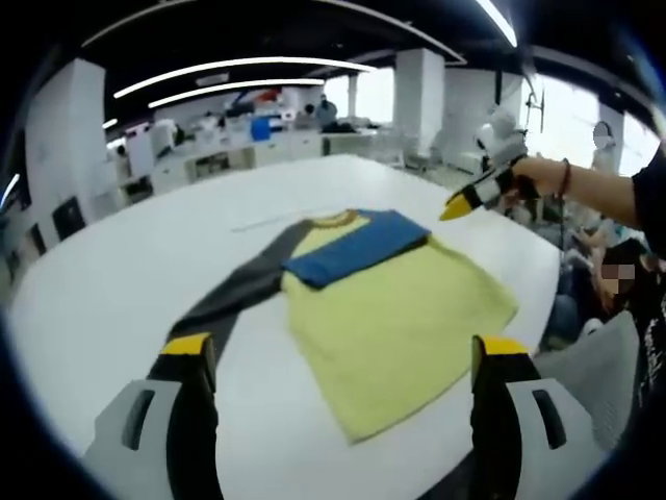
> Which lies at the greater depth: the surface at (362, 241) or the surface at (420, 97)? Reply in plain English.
I think the surface at (420, 97).
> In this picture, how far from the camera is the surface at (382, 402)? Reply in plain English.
Approximately 7.1 inches.
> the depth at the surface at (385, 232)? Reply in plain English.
The camera is 17.9 inches from the surface at (385, 232).
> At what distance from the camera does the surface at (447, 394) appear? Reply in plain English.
The camera is 7.1 inches from the surface at (447, 394).
